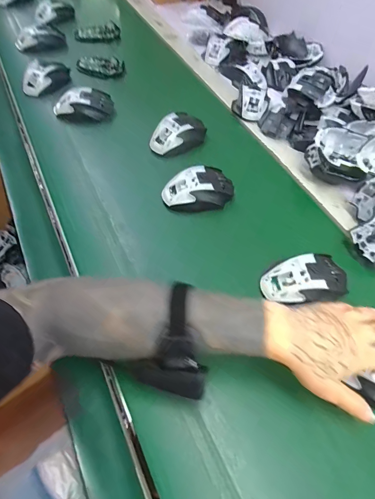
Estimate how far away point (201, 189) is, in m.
0.49
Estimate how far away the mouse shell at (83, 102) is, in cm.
63.4
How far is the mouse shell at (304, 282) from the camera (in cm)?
42.8
